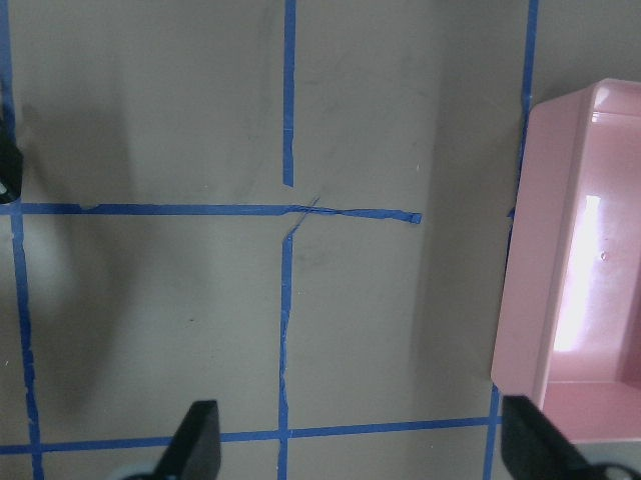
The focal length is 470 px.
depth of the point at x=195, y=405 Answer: About 14.1 cm.
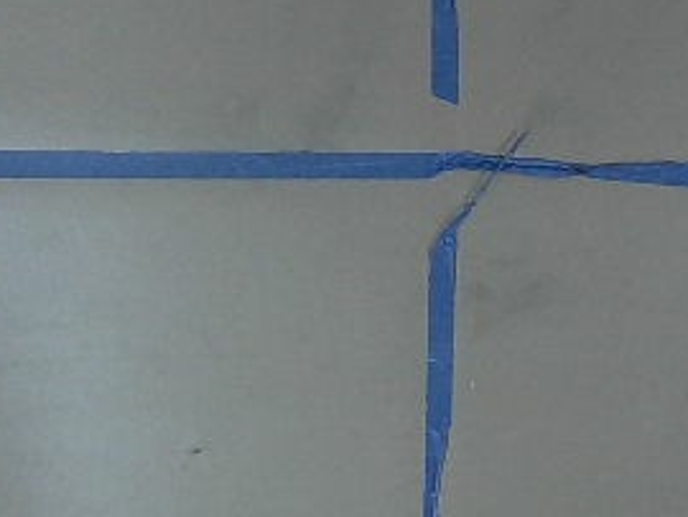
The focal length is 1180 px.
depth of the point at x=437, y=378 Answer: About 44.5 cm.
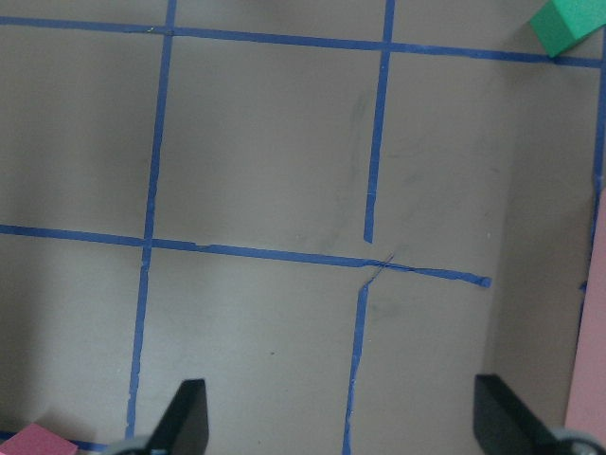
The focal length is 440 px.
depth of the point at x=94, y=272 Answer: About 49.2 cm.
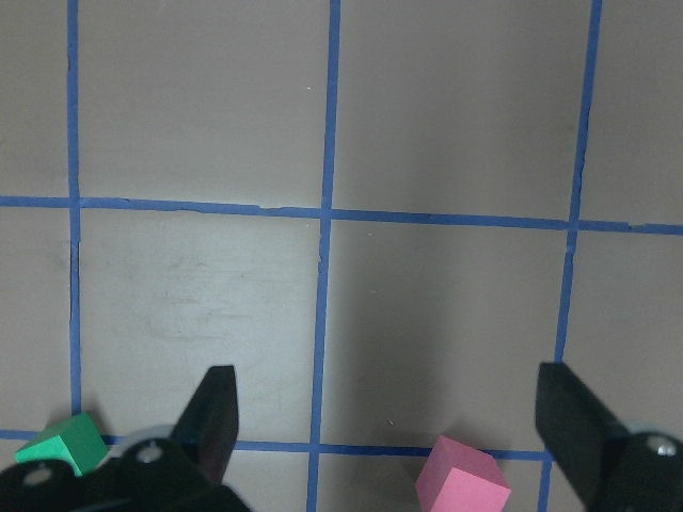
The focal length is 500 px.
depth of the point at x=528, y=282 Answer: About 49.1 cm.
